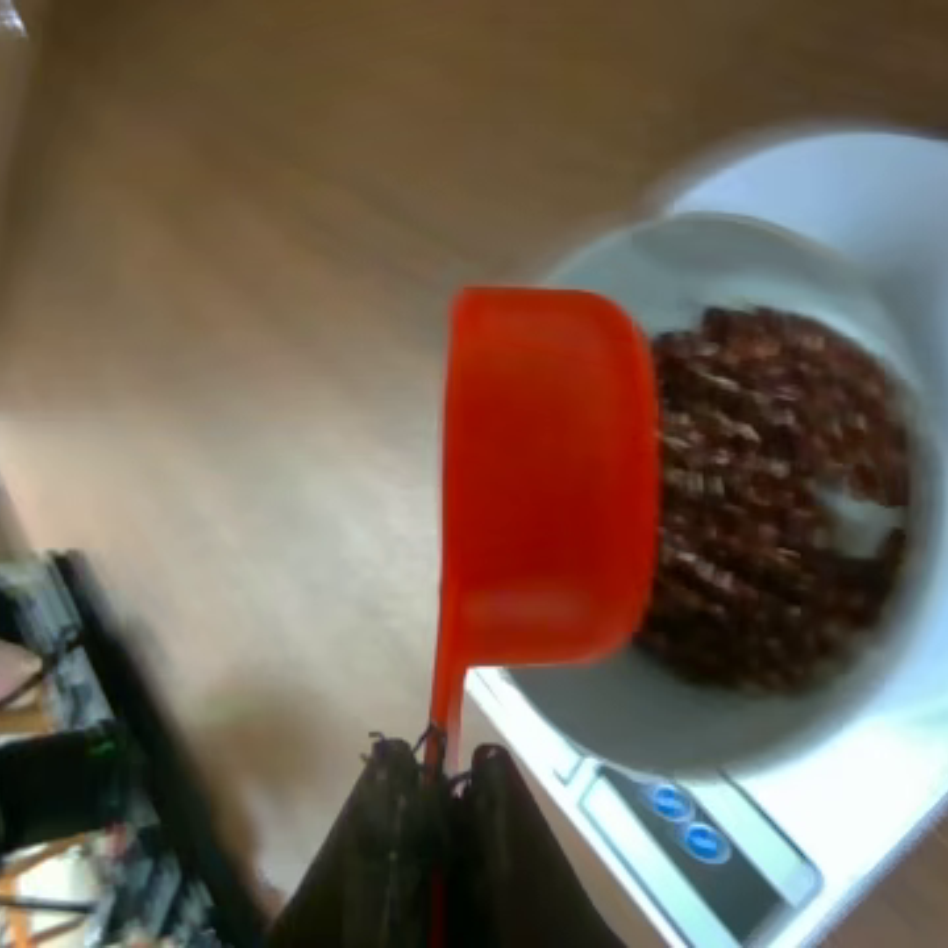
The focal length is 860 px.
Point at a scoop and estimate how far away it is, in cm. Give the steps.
Location: (549, 438)
Edge pixels: (541, 661), (558, 290)
Apparent span = sqrt((558 - 541)**2 + (661 - 290)**2) = 371 px
True span ~ 4.7 cm
Distance = focal length * true span / apparent span = 860 * 4.7 / 371 = 10.9 cm
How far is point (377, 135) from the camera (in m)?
0.395
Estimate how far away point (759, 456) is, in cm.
20.1
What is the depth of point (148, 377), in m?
0.568
